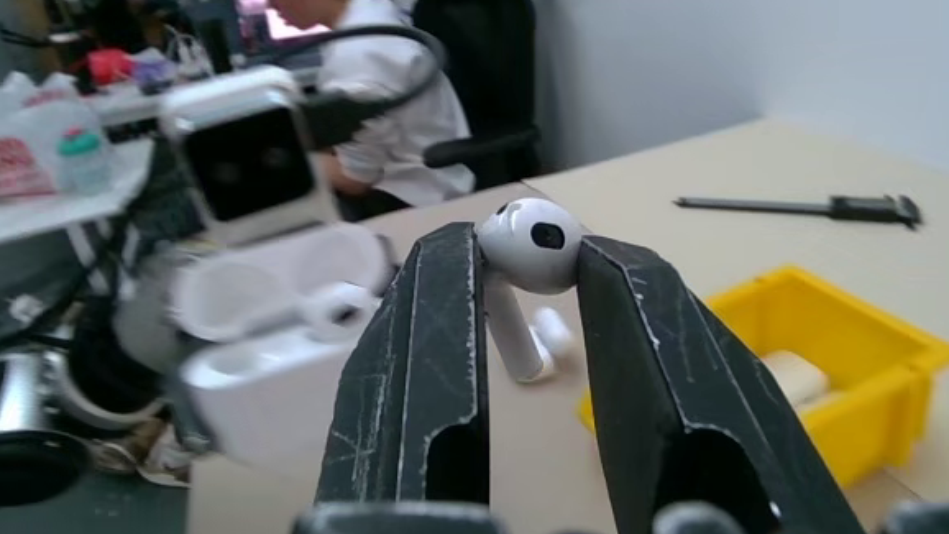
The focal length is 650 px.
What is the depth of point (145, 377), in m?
0.339
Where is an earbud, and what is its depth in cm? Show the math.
Pixel: (531, 239)
Opposite edges: (521, 288), (534, 200)
Apparent size = √((534 − 521)² + (288 − 200)²) = 89 px
Real size ≈ 1.3 cm
Depth = focal length × real size ÷ apparent size = 650 × 1.3 ÷ 89 = 9.5 cm
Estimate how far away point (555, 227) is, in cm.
9.8
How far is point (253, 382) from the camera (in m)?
0.147
